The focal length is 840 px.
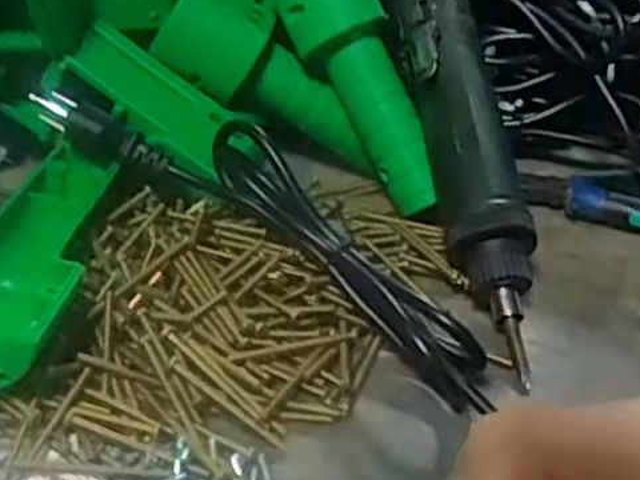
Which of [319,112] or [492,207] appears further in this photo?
[319,112]

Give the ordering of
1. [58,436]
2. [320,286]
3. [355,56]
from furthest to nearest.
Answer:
[355,56] → [320,286] → [58,436]

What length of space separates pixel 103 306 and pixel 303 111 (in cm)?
18.3

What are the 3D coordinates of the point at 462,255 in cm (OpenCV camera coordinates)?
(6.7, 0.7, 39.8)

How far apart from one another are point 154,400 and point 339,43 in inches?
8.52

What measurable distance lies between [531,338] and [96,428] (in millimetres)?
198

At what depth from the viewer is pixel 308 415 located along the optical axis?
335 millimetres

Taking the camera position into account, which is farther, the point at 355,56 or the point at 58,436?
the point at 355,56

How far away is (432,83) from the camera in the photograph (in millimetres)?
421

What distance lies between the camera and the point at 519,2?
496 mm

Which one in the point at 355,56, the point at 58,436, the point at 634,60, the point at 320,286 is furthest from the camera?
the point at 634,60

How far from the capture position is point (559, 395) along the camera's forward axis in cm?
36.1

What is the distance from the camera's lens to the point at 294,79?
46.0 cm

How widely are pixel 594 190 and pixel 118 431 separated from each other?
0.972 feet

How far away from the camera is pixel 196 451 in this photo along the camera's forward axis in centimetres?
31.0

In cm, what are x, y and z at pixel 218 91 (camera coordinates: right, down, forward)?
(-5.5, -8.0, 45.2)

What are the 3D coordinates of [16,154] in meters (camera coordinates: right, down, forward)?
(-0.171, -0.049, 0.472)

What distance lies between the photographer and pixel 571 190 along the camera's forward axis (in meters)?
0.475

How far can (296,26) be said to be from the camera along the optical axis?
442mm

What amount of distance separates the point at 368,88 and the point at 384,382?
0.165 m

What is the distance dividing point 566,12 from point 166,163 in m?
0.256

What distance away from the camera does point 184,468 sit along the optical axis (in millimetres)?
304

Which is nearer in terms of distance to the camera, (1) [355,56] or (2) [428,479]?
(2) [428,479]
